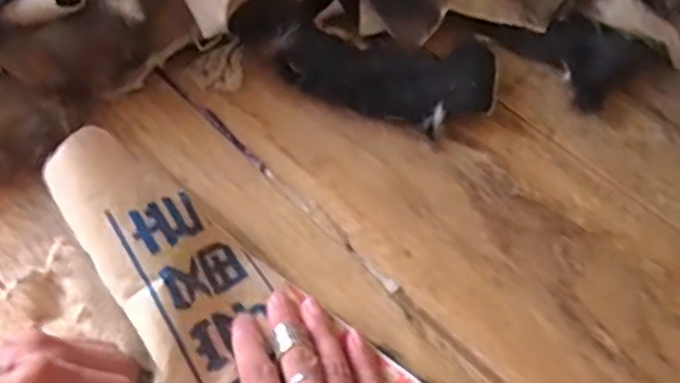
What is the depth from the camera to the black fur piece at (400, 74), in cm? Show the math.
Edge pixels: (279, 71), (494, 90)
Physical span across the line of sight ≈ 15.9 cm
Span in pixels = √((494 - 279)² + (90 - 71)²) = 216 px
Focal length ≈ 690 px
Depth = focal length × physical span / span in pixels = 690 × 15.9 / 216 = 50.8 cm
